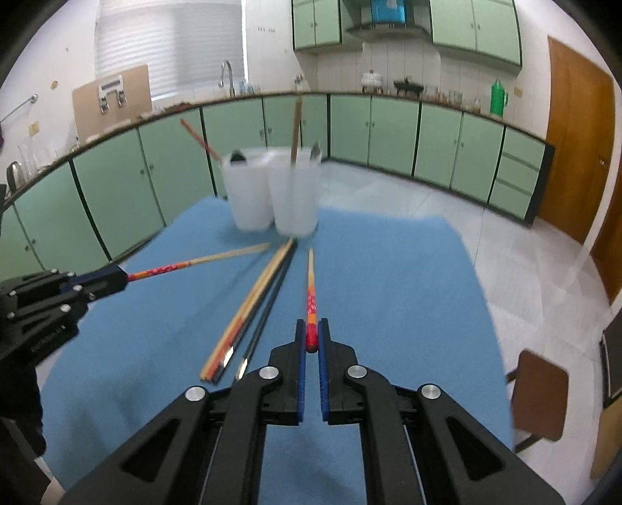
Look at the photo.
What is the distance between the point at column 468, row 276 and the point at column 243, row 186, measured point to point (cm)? 35.9 centimeters
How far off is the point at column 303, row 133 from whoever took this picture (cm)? 198.7 centimeters
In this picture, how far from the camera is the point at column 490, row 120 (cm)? 118.4 centimeters
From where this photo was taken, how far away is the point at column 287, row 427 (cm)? 16.5 centimeters
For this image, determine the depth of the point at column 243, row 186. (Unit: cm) 33.2 centimeters
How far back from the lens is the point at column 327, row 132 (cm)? 223.4 centimeters
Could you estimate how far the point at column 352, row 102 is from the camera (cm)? 188.9 centimeters
